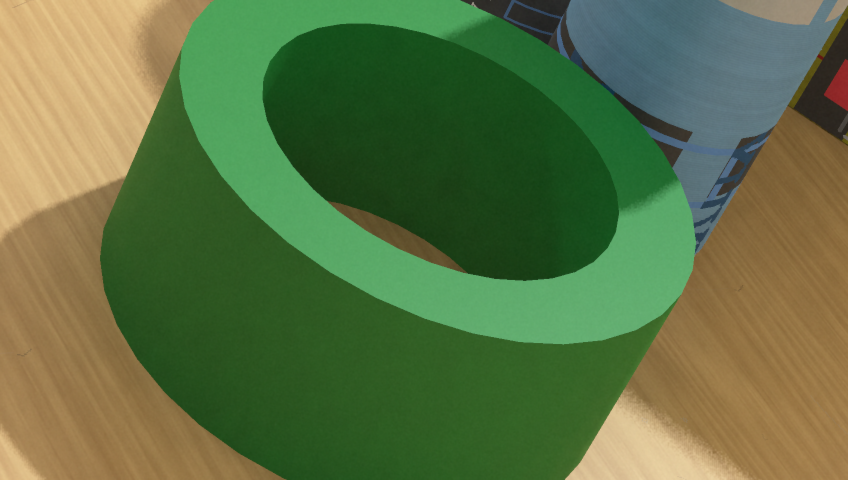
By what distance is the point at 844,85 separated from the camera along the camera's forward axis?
0.717m

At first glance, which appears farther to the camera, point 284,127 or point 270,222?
point 284,127

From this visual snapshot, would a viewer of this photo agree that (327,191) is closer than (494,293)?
No

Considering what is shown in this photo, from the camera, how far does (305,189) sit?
536mm

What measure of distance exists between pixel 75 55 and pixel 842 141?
208mm

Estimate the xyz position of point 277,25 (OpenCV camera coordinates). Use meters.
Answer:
(-0.029, -0.043, 0.574)

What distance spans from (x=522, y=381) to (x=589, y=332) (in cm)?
1.6

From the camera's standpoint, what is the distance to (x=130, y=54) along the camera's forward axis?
632 millimetres

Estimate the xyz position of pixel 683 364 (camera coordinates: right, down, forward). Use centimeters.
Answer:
(5.7, 2.7, 62.6)

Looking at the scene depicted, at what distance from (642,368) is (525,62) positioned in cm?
7.2

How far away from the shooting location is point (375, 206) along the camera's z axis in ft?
2.038

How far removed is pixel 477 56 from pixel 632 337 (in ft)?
0.267

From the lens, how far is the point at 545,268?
23.62 inches

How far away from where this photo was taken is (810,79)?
0.721 metres

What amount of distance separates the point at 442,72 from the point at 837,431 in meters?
0.120

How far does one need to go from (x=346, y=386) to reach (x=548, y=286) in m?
0.044

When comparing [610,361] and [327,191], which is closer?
[610,361]

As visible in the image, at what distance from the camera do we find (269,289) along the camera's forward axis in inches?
20.78

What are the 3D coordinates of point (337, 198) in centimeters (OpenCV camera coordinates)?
(-1.9, -0.9, 62.0)

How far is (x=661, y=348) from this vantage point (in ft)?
2.058

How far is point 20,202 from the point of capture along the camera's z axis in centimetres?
57.8
